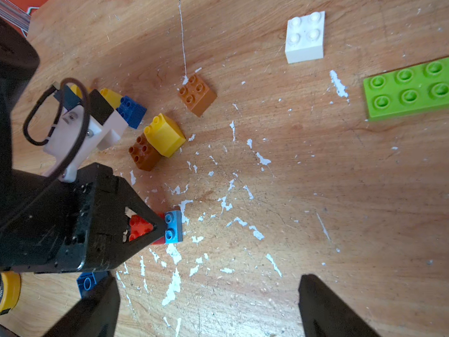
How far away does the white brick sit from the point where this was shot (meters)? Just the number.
0.198
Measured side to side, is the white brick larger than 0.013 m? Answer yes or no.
Yes.
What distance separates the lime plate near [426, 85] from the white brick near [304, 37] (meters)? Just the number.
0.098
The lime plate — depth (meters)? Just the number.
0.156
